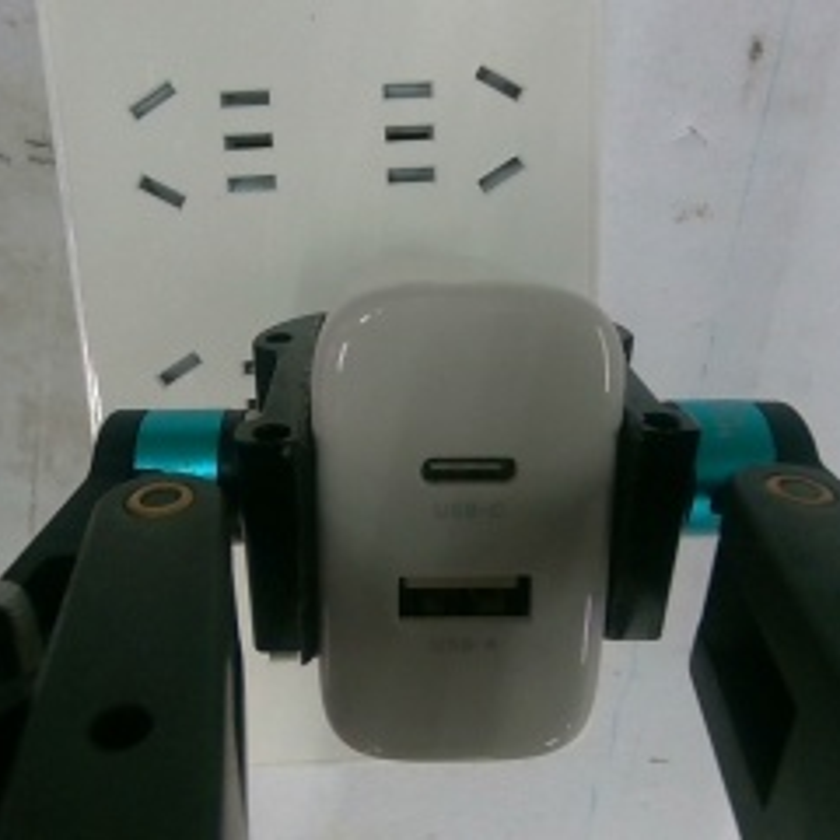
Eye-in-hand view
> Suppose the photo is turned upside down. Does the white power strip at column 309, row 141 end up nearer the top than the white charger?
No
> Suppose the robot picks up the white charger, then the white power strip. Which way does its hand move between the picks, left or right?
Left
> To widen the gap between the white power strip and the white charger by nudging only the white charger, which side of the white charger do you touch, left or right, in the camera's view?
Left
